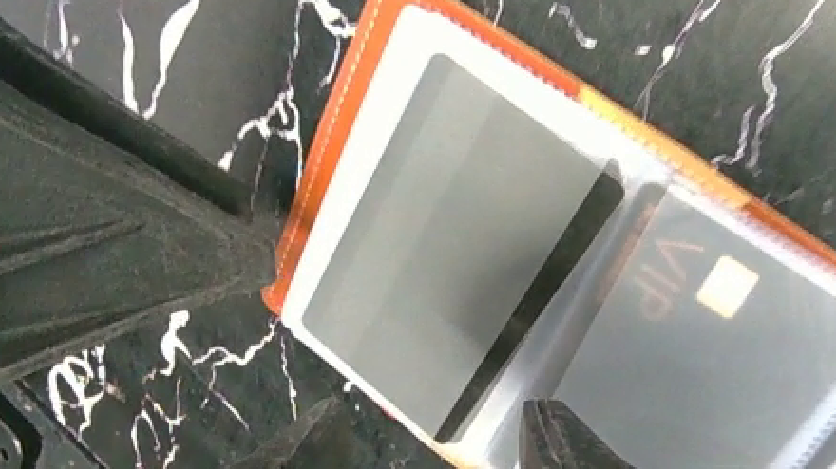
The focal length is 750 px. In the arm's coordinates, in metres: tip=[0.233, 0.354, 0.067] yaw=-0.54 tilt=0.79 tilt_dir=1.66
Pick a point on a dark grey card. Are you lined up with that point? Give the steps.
Dark grey card: at (470, 202)
Spot straight below the gripper: (515, 362)
Gap right in the image: about -0.011 m
Gap up in the image: about 0.039 m
Image right, in the arm's axes = (cos(yaw), sin(yaw)) = (cos(-0.54), sin(-0.54)) = (0.858, -0.514)
Image up, in the arm's axes = (-sin(yaw), cos(yaw)) = (0.514, 0.858)
Move = gap right * image right + gap up * image up = -0.011 * (0.858, -0.514) + 0.039 * (0.514, 0.858) = (0.011, 0.039) m
New position = tip + move = (0.233, 0.354) + (0.011, 0.039) = (0.244, 0.393) m
Distance to move = sqrt(0.011^2 + 0.039^2) = 0.041 m
Lined up (within 0.02 m)? 0.041 >= 0.02, so no
